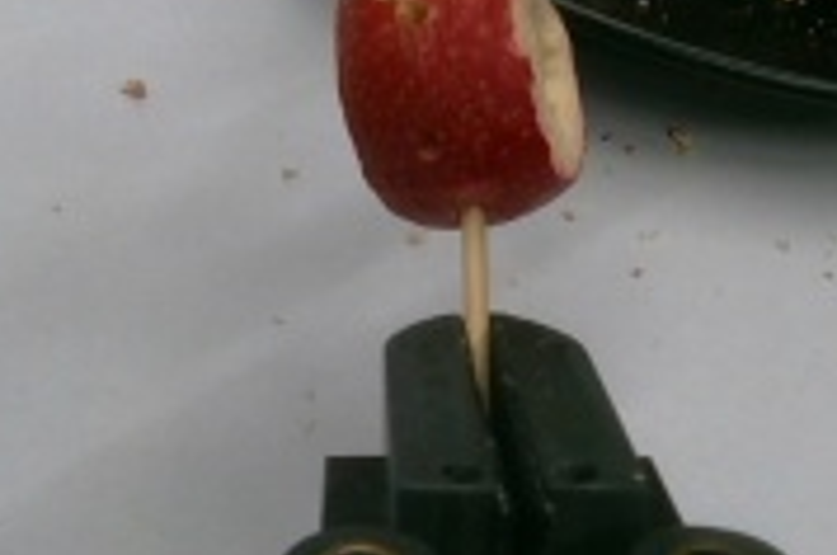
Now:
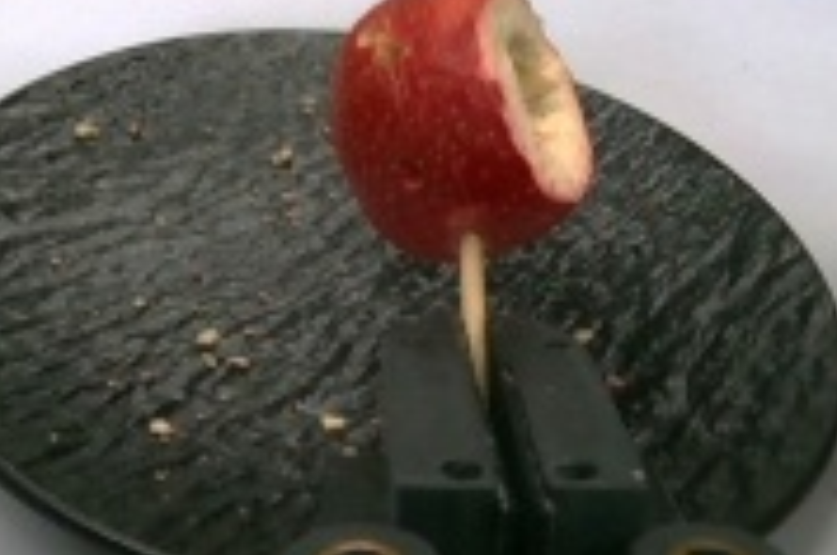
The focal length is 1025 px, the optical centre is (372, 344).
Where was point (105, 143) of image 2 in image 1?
out of view
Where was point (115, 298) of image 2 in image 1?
out of view
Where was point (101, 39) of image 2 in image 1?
out of view
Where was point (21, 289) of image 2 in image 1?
out of view
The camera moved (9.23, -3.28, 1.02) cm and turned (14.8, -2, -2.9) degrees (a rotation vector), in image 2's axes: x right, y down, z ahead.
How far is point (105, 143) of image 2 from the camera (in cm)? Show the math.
In image 1: out of view, so can't triangulate
Depth ≈ 25.9 cm
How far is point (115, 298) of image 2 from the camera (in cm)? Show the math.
In image 1: out of view, so can't triangulate
Depth ≈ 21.9 cm
